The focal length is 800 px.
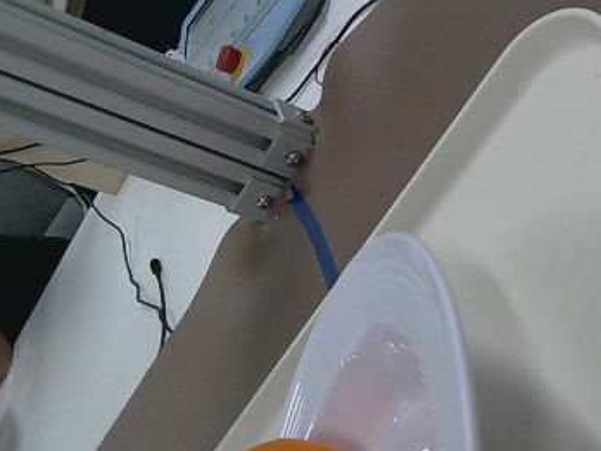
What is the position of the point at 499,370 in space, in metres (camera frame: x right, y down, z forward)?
(0.070, 0.051, 0.279)

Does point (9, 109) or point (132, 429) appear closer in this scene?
point (9, 109)

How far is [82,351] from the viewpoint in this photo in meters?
1.036

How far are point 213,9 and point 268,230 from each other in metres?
0.563

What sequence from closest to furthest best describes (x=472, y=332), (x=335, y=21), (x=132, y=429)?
(x=472, y=332), (x=132, y=429), (x=335, y=21)

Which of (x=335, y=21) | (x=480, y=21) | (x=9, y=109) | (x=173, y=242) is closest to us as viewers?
(x=480, y=21)

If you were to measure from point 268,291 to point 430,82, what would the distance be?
14.9 cm

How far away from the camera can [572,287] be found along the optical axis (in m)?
0.262

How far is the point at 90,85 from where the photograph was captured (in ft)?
1.303

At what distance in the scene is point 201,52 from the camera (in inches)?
37.07

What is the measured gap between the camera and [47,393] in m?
1.110

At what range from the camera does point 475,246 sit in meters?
0.308

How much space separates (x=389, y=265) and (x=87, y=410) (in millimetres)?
785

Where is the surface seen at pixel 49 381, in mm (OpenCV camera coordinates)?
(-343, 212, 1125)

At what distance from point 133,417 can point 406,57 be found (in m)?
0.316

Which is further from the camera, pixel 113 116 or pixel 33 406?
pixel 33 406

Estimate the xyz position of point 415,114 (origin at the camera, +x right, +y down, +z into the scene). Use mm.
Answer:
(54, -52, 370)

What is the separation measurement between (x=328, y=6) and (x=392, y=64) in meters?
0.361

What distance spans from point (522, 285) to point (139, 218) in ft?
2.606

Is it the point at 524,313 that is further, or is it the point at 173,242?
the point at 173,242

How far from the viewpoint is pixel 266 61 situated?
30.65 inches

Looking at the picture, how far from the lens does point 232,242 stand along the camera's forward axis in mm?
497

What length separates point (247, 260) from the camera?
1.559 ft
